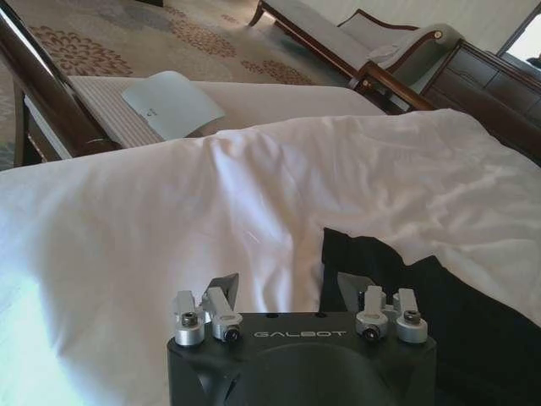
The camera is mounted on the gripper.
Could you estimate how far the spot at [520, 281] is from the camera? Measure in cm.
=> About 53.4 cm.
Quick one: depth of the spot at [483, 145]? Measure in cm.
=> The spot at [483, 145] sits about 122.4 cm away.
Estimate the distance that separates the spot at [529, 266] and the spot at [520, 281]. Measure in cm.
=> Around 7.3 cm, point to point.
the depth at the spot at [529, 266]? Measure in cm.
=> The spot at [529, 266] sits about 58.3 cm away.
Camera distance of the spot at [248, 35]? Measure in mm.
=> Somewhere near 3214 mm.
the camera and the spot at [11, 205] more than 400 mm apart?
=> no
